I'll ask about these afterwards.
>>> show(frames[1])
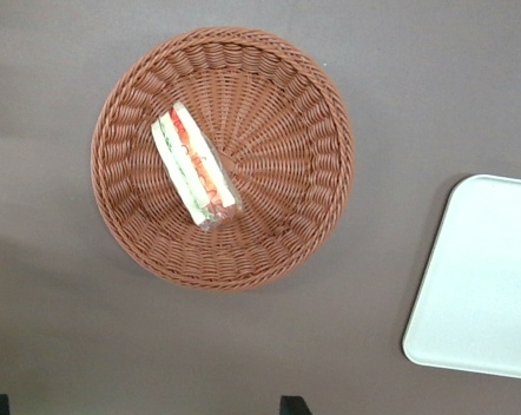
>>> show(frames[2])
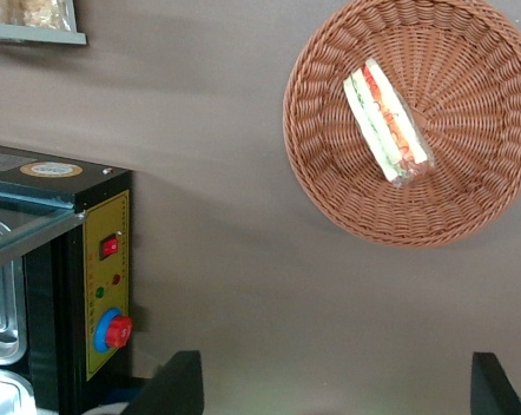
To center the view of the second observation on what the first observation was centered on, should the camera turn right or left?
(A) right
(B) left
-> (A)
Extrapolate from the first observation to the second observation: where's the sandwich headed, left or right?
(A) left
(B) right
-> (B)
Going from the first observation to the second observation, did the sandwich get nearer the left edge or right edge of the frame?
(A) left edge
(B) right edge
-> (B)
